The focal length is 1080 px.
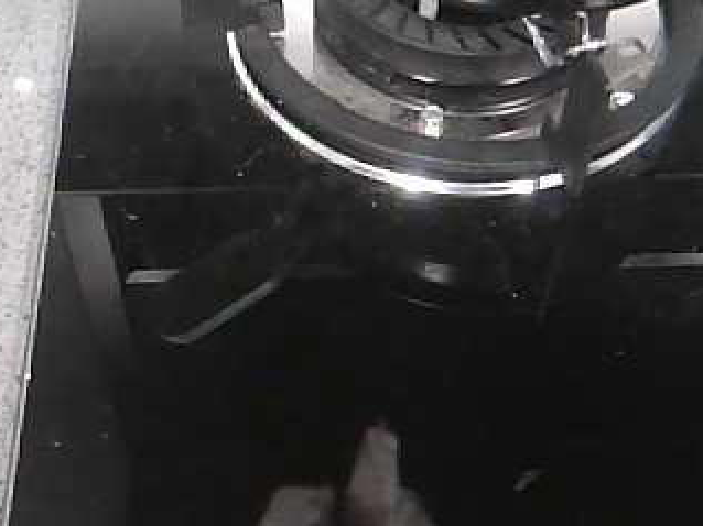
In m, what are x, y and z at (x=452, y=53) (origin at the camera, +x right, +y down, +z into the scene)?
(0.034, -0.070, 0.369)

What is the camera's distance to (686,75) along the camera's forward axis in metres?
0.40

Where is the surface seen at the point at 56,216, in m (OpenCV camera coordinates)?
(-0.100, -0.015, 0.368)

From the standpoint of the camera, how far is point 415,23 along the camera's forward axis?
379 mm

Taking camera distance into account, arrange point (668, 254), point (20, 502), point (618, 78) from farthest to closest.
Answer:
point (618, 78) → point (668, 254) → point (20, 502)

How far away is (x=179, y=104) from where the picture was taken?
0.40 meters

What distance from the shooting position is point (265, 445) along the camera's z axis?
12.40 inches

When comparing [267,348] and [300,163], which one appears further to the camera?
[300,163]

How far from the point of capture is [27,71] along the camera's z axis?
1.360 feet

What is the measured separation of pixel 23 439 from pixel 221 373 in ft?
0.20

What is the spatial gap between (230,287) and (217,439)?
56 mm

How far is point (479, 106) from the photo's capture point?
1.250 feet

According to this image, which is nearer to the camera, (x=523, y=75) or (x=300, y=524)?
(x=300, y=524)

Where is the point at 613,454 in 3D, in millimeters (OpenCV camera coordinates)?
(77, 56, 316)

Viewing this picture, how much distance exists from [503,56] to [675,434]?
13.8 cm

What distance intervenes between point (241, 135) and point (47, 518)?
0.511 ft

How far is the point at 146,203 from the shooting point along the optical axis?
1.222ft

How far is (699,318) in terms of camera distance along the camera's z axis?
0.35 metres

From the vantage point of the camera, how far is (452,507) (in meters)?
0.30

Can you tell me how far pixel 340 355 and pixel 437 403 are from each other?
34 millimetres

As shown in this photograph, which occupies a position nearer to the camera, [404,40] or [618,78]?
[404,40]

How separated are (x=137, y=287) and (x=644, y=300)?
164mm

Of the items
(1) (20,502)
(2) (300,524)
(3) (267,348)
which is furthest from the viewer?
(3) (267,348)
